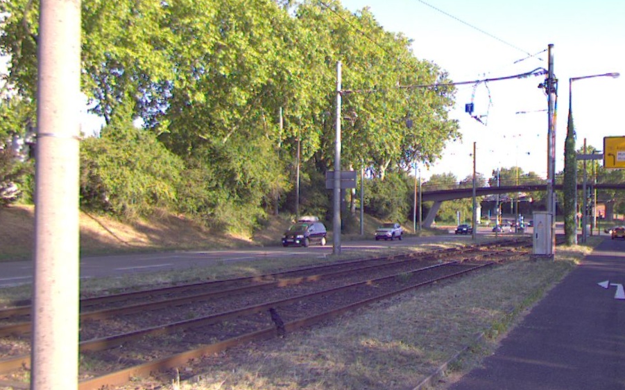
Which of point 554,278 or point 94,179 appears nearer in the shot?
point 554,278

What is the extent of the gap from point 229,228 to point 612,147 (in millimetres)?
27510

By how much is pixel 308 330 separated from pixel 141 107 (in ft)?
152

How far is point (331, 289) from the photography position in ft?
50.4

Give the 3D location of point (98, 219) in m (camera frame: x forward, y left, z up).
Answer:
(41.49, 12.21, -1.41)

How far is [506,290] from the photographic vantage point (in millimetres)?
12982

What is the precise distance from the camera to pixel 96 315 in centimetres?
1138

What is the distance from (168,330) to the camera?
32.3 ft

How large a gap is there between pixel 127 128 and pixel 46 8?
39.9 meters

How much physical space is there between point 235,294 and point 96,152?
95.4 feet

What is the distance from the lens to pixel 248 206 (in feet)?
175

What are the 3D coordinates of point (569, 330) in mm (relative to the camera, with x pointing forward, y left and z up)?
(9238, -3637, -1840)

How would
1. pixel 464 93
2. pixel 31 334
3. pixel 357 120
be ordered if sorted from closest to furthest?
pixel 31 334, pixel 464 93, pixel 357 120

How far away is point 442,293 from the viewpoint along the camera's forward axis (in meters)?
12.5

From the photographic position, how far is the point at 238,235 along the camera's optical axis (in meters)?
49.8

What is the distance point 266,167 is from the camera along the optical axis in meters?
52.1

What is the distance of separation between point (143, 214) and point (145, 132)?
5014mm

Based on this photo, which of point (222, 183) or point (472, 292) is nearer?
point (472, 292)

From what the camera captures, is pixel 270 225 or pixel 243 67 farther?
pixel 270 225

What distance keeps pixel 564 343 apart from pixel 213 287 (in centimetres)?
837

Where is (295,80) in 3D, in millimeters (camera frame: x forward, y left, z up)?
(48345, 1064, 7638)

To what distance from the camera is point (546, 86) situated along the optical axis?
25898 mm

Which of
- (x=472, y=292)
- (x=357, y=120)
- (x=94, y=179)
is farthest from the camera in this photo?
(x=357, y=120)
